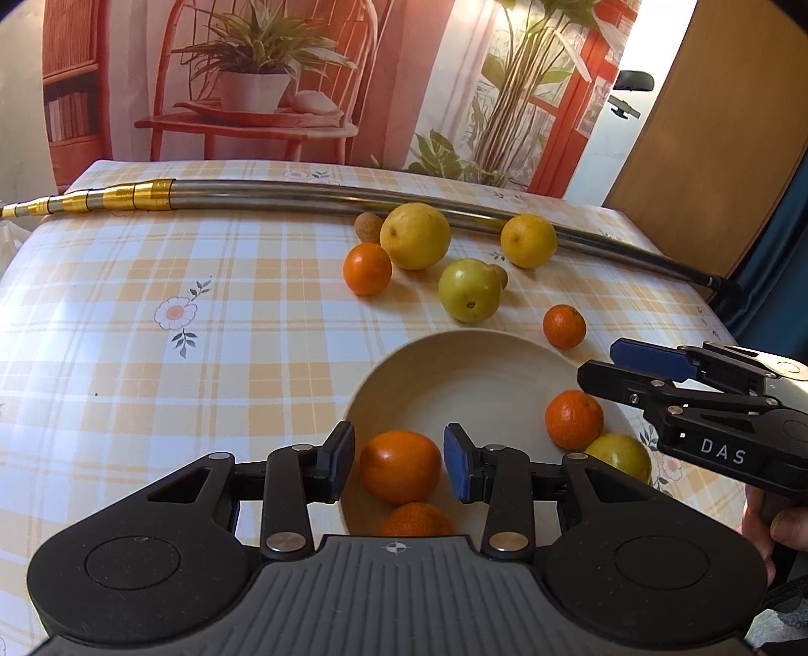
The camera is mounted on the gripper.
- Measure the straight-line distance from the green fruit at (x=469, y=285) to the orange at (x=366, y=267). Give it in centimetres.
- 7 centimetres
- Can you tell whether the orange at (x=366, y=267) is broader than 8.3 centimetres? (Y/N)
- N
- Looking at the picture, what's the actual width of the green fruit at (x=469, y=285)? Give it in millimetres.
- 46 millimetres
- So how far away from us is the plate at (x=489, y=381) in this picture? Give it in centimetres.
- 24 centimetres
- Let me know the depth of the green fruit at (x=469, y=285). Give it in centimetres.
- 26 centimetres
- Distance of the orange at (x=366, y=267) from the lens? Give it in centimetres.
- 26 centimetres
